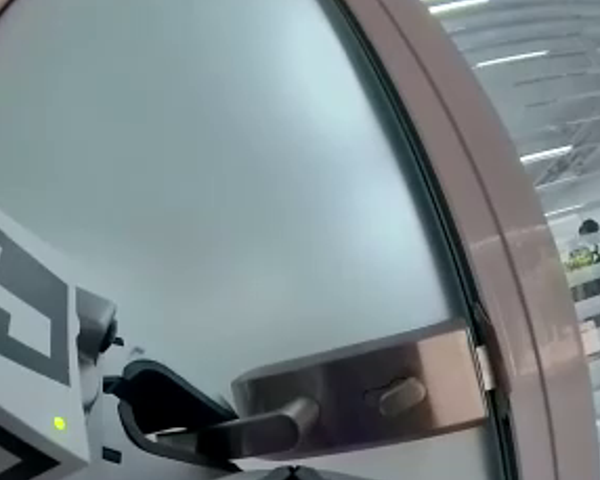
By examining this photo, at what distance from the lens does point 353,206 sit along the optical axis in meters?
0.239

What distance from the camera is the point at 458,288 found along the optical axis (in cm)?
20.1

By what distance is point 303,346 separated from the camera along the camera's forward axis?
0.722ft

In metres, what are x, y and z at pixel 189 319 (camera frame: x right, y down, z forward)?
(-0.093, 0.065, 0.250)

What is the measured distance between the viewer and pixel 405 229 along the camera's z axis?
0.733 ft

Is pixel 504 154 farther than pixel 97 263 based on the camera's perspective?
No

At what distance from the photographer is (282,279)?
0.239 meters

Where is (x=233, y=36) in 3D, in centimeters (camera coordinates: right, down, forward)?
(-6.9, -22.2, 32.3)

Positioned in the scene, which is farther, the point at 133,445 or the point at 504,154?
the point at 504,154

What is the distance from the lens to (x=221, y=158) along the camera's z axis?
28.2 centimetres

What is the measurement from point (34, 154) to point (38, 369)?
17.80 inches

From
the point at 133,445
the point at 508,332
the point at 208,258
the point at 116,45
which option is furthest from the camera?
the point at 116,45

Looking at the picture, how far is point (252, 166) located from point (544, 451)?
0.301 m

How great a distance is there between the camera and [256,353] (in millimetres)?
229

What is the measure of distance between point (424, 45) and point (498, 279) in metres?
0.187

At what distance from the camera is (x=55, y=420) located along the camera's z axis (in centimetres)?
6.6

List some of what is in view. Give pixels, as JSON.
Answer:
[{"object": "lock plate", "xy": [372, 388]}]

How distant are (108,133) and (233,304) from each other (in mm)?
263
